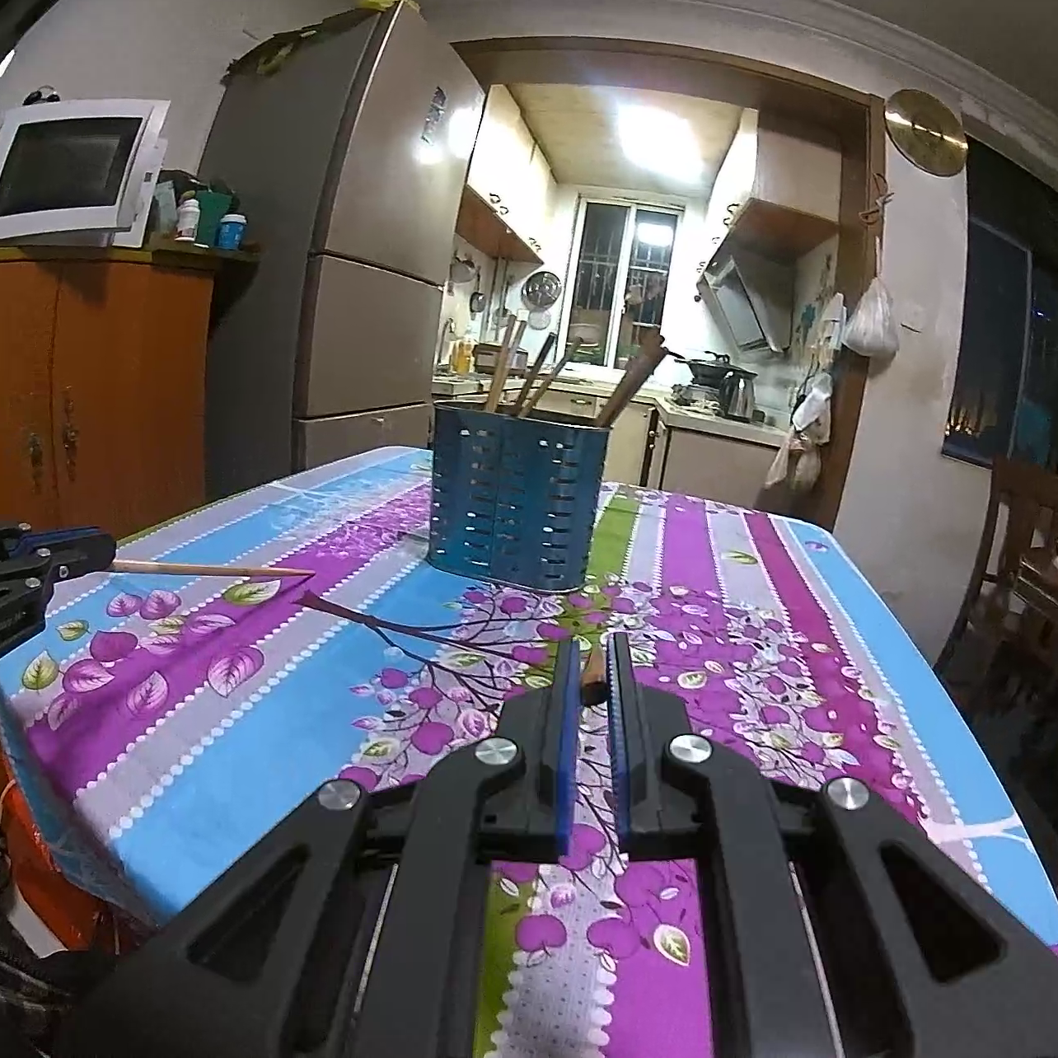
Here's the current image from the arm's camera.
The horizontal direction the fridge seen at <341, 148> must move in the image to reach the blue perforated holder seen at <515, 487> is right.
Along the camera's depth axis, the blue perforated holder seen at <515, 487> relative to the fridge seen at <341, 148> is closer.
In image terms, the vertical direction the blue perforated holder seen at <515, 487> must move to reach the fridge seen at <341, 148> is up.
